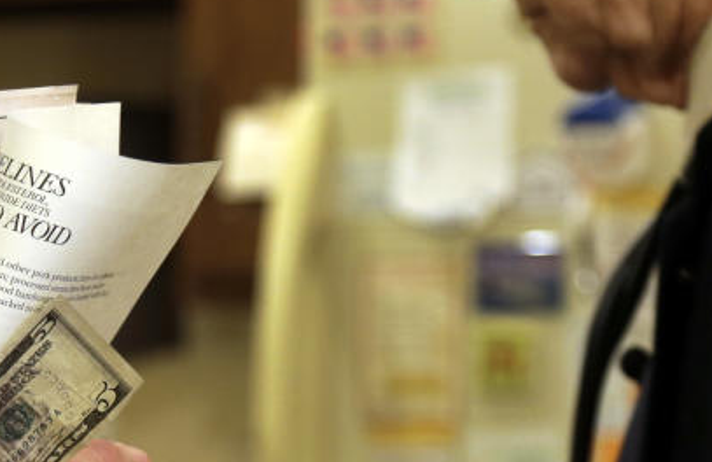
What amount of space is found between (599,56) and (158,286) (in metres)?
1.65

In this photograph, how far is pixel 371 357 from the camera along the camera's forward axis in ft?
7.19

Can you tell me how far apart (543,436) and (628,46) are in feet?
3.32

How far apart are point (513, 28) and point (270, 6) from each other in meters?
0.56

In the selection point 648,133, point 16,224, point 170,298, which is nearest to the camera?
point 16,224

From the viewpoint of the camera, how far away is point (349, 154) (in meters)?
2.25

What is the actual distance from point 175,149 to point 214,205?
0.90 feet

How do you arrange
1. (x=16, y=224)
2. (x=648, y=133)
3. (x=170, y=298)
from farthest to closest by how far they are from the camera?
1. (x=170, y=298)
2. (x=648, y=133)
3. (x=16, y=224)

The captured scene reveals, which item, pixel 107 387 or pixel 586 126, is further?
pixel 586 126

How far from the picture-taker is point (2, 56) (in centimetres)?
321

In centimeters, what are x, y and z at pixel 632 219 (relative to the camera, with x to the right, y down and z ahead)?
(36, -1, 210)

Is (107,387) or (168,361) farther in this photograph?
(168,361)

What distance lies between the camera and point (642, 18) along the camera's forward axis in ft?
3.92

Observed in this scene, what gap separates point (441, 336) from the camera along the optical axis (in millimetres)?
2175

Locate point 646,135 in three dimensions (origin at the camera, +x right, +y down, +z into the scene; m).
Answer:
(0.38, -0.12, 2.09)

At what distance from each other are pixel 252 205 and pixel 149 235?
191cm

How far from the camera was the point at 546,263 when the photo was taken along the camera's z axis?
2143 millimetres

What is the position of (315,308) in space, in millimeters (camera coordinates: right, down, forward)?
(-56, 107, 2178)

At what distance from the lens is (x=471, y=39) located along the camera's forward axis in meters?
2.22

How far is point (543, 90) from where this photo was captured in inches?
85.8

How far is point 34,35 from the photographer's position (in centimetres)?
318

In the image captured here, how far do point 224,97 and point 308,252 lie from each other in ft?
1.85

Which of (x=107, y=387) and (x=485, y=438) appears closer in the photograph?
(x=107, y=387)
